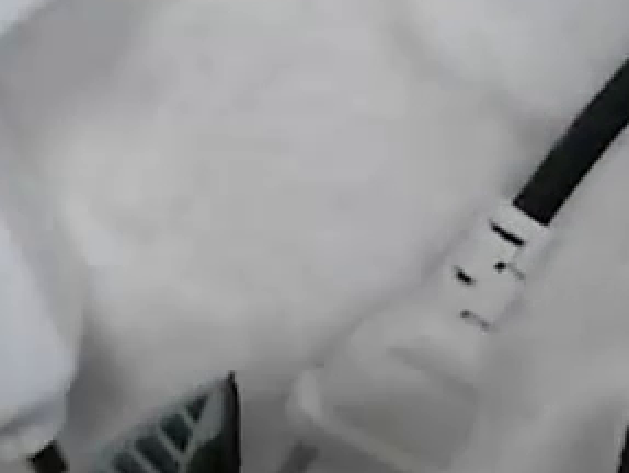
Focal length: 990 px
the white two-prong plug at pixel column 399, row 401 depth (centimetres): 12.6
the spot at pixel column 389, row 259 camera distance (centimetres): 12.9
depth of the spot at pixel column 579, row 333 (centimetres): 13.4
